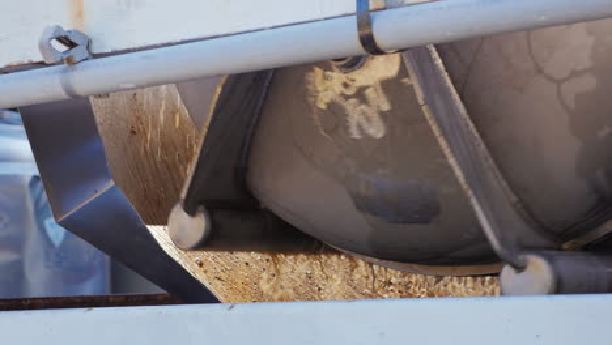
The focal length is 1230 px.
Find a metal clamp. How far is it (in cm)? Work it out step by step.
Position in the image: (67, 42)
Endpoints: (38, 42), (88, 49)
Apparent size = sqrt((88 - 38)^2 + (49 - 42)^2) = 50 px
Real size ≈ 6.0 cm
Depth = focal length * real size / apparent size = 1230 * 6.0 / 50 = 147.6 cm
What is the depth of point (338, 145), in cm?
161.5
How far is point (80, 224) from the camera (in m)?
1.833
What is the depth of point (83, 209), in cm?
180.8
